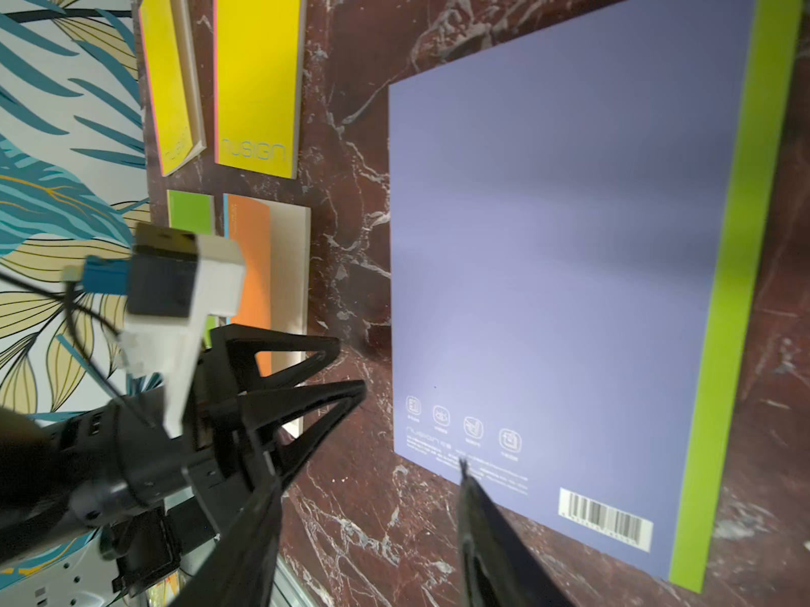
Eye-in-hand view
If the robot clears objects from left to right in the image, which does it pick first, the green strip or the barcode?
The barcode
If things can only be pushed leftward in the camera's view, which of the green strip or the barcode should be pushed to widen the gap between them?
The barcode
